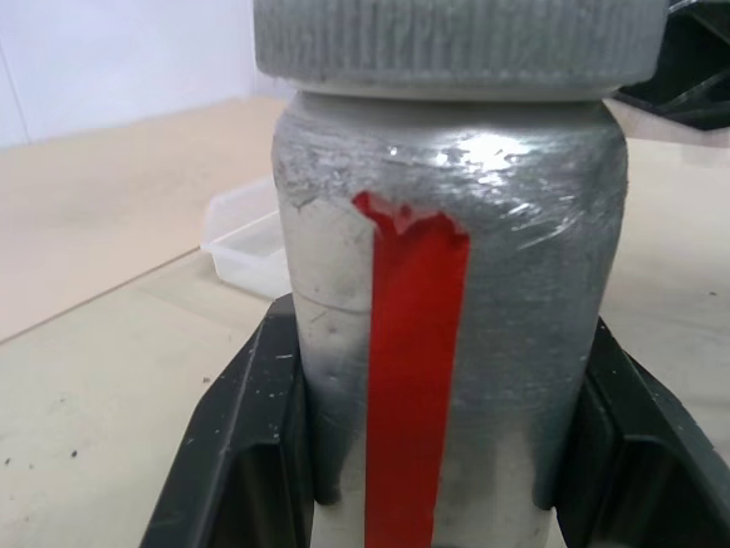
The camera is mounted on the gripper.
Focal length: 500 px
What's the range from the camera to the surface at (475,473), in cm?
~6.4 centimetres
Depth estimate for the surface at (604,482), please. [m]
~0.061 metres
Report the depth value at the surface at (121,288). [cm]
~28.1 centimetres
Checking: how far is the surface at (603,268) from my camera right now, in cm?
~6.0 centimetres
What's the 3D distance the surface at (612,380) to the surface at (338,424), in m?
~0.037 metres
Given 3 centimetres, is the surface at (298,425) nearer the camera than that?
Nope
